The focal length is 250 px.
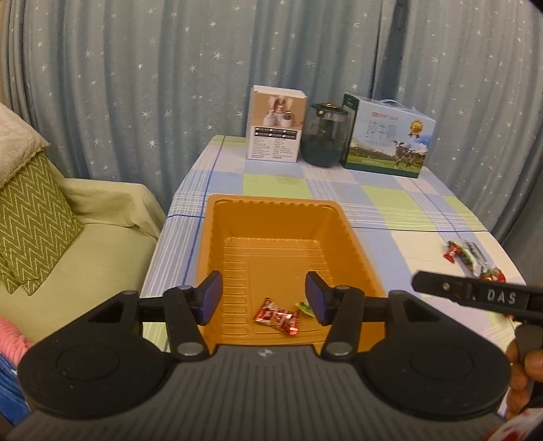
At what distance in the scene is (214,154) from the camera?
2.204ft

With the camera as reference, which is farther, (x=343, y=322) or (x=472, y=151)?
(x=472, y=151)

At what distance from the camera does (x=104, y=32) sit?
0.607 metres

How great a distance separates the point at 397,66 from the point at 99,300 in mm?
1215

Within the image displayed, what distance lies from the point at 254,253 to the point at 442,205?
0.568m

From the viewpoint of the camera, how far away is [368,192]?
595 mm

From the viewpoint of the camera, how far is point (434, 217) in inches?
21.42

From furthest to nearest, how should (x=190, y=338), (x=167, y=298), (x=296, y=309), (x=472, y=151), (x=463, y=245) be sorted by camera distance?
1. (x=472, y=151)
2. (x=463, y=245)
3. (x=296, y=309)
4. (x=167, y=298)
5. (x=190, y=338)

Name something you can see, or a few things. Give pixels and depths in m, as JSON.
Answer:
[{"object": "orange tray", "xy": [353, 244], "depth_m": 0.341}, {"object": "curtain", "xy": [135, 84], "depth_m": 0.714}, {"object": "tablecloth", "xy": [383, 203], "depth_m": 0.564}]

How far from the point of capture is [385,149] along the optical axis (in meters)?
0.663

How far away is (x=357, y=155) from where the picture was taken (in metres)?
0.673

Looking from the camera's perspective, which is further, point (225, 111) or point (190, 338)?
point (225, 111)

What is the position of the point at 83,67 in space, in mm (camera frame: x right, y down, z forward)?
(-687, -557, 651)

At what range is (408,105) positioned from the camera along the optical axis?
0.768m

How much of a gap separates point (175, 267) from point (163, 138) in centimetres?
67.1

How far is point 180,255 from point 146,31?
0.749 metres

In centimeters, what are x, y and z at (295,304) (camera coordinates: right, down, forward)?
(4.0, 12.0, 32.5)

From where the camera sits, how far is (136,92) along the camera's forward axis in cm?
72.8
